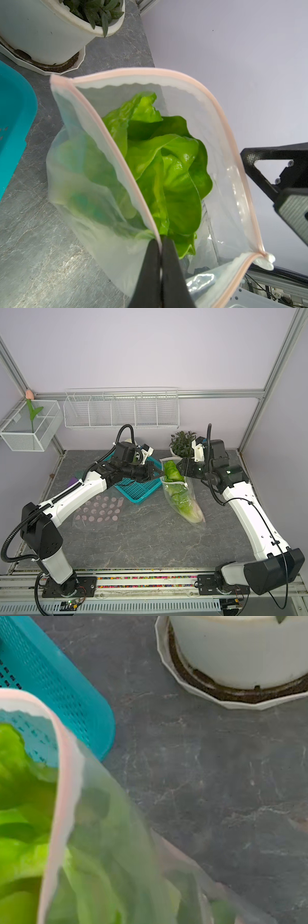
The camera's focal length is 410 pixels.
camera to the round white plastic pot at [257, 633] distance pls
Measure in cm. Tell me briefly.
Answer:
The z-distance from the camera to the round white plastic pot at [257, 633] is 30.7cm.
Compute the depth difference, the point at [13, 672] minus the point at [213, 862]. Measure in cm. Tell me briefly.
Answer:
Compared with the point at [213, 862], the point at [13, 672] is farther from the lens by 6.8cm.
What's the range from the camera to the point at [4, 619]? Measure in cm. Tell me briefly.
Answer:
The point at [4, 619] appears at a camera distance of 38.0cm.
